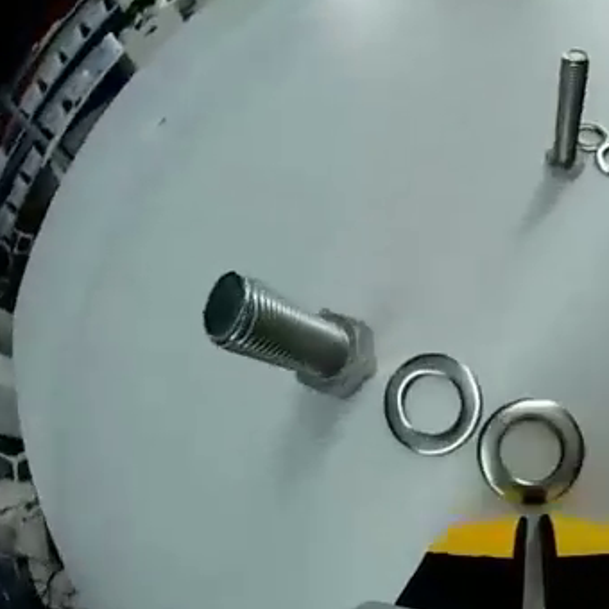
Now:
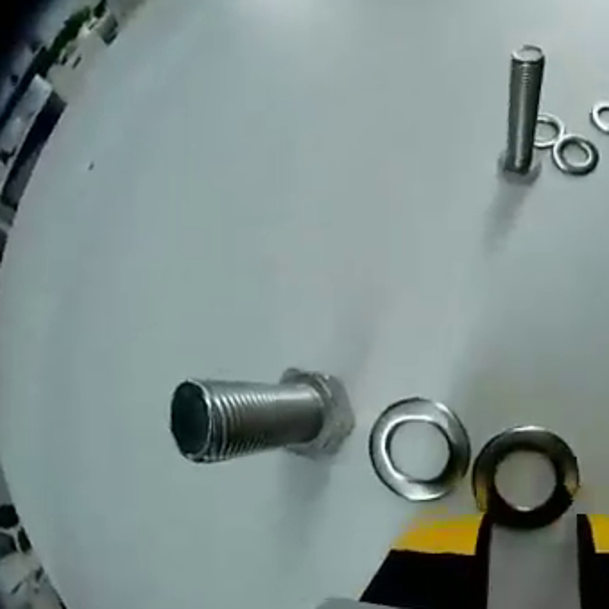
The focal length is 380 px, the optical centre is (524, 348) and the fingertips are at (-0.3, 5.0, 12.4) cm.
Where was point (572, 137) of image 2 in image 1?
out of view
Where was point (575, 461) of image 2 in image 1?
[582, 442]
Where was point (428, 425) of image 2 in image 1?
[446, 381]
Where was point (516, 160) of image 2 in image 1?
[561, 154]
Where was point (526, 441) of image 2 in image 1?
[538, 415]
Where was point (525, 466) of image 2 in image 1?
[532, 439]
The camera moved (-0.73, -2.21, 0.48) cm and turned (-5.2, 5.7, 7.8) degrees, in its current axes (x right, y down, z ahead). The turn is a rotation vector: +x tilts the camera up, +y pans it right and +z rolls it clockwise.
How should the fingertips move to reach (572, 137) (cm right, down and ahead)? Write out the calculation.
Match in image 1: out of view, so can't triangulate
Depth ≈ 14.5 cm
Right of the camera ≈ 2.1 cm
Down from the camera ≈ -9.1 cm
Offset = (right, down, depth) - fingertips = (2.1, -9.1, 14.5) - (-0.3, 5.0, 12.4) = (2.4, -14.1, 2.1) cm
Between the fingers? no
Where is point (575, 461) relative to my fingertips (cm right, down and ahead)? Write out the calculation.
Match in image 1: (582, 442)
Lens distortion: small
Corrected for the turn = (582, 442) rotated by (5.2, -5.7, -7.8) degrees = (553, 399)
Disparity in y = 399 - 461 = -62 px
Pixels from centre = 399 - 348 = 51 px
Depth = (focal length * move down - pixels from centre * move ahead) / disparity = (380 * (-2.21) - 51 * 0.48) / (-62) = (-839.8 - 24.48) / (-62) = -864.28 / (-62) = 13.9 cm
Right of the camera ≈ 2.0 cm
Down from the camera ≈ 4.3 cm
Offset = (right, down, depth) - fingertips = (2.0, 4.3, 13.9) - (-0.3, 5.0, 12.4) = (2.3, -0.7, 1.5) cm
Between the fingers? maybe
